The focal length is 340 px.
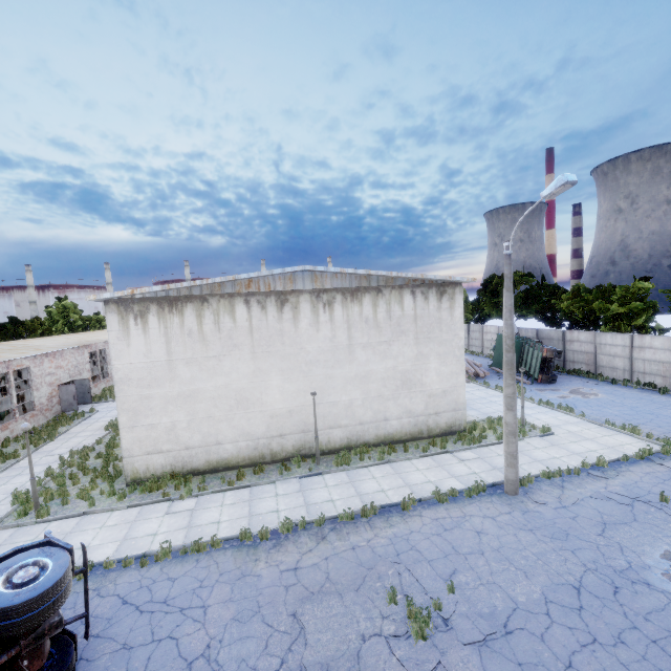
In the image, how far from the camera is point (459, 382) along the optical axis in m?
17.6

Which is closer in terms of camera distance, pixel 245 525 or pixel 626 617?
pixel 626 617

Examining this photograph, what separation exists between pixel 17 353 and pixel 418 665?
3003 cm

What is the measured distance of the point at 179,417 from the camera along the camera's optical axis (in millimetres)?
14625

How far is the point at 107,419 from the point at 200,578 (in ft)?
64.8

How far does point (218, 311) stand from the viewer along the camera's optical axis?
48.1 ft

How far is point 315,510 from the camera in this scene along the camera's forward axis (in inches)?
469

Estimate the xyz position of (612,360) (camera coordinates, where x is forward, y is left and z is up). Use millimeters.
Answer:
(26531, -21930, -1948)

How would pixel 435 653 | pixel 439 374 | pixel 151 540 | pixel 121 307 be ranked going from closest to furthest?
pixel 435 653 → pixel 151 540 → pixel 121 307 → pixel 439 374

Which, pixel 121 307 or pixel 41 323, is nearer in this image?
pixel 121 307

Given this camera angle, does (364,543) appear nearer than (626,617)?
No

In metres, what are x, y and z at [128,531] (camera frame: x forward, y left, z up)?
(11.37, 7.02, -6.62)

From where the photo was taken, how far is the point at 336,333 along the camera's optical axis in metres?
15.9

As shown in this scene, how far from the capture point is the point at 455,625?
290 inches

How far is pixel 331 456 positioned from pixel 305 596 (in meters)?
7.76

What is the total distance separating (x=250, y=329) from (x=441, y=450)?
1065cm

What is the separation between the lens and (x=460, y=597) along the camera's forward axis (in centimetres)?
808

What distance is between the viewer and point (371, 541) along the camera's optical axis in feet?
33.3

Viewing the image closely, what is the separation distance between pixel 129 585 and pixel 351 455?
949cm

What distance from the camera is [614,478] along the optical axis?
12.7 metres

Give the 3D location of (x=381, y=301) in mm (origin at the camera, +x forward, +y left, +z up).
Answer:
(16312, -2217, 1657)

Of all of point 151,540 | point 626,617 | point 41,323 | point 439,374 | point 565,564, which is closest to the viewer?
point 626,617

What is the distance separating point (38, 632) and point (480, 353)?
138 feet
